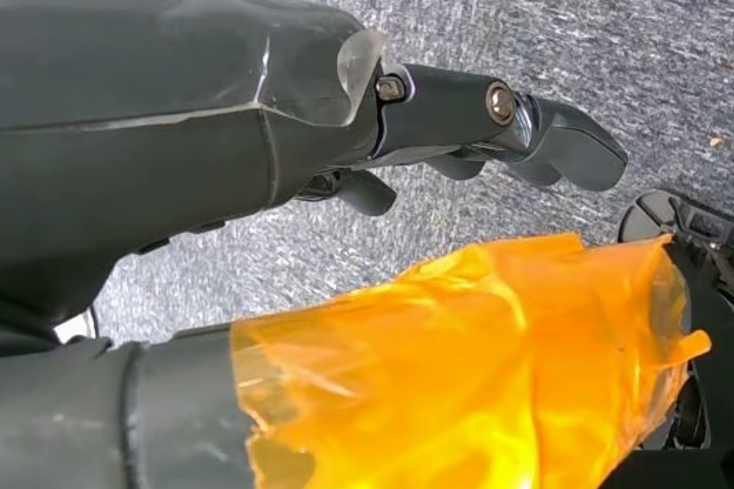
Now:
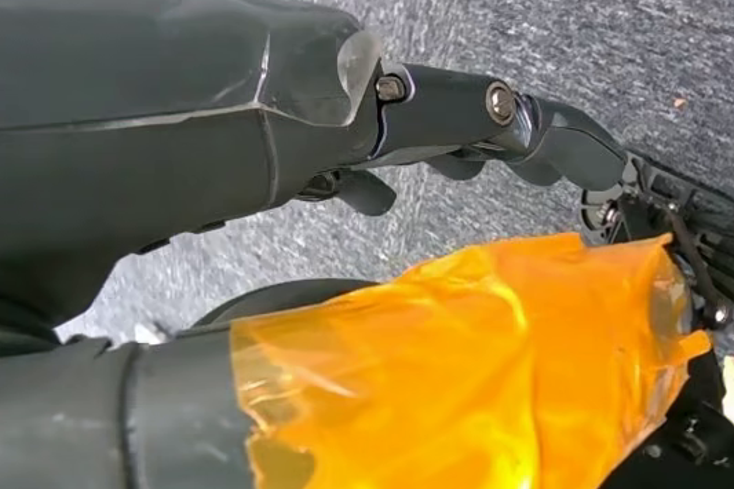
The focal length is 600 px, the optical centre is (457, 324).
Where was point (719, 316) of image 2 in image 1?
out of view
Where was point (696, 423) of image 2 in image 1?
out of view
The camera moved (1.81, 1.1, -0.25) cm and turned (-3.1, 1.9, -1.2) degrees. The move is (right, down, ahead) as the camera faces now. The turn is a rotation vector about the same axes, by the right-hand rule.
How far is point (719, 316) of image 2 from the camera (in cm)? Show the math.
Same point in image 1: out of view, so can't triangulate
Estimated depth ~ 37.5 cm
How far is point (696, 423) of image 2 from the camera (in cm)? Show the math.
Same point in image 1: out of view, so can't triangulate
Estimated depth ~ 28.1 cm
